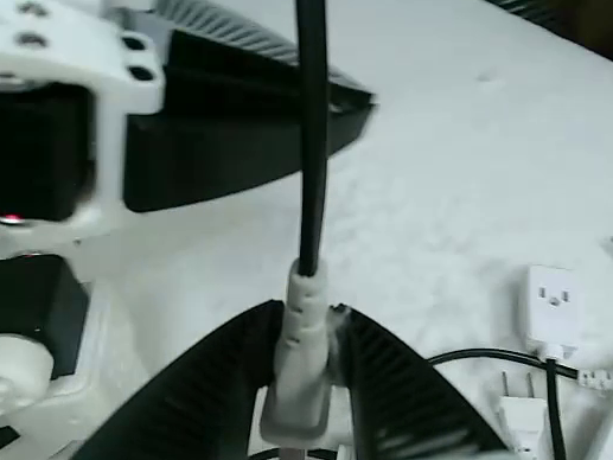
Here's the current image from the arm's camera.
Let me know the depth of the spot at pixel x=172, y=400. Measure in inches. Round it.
4 in, roughly.
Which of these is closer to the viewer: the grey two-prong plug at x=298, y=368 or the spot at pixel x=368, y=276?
The grey two-prong plug at x=298, y=368.
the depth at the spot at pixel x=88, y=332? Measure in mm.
Looks like 195 mm.
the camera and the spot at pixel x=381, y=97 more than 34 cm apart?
yep
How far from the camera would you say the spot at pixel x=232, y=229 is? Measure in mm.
Estimated at 365 mm.
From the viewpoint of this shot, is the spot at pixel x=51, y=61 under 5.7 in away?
yep
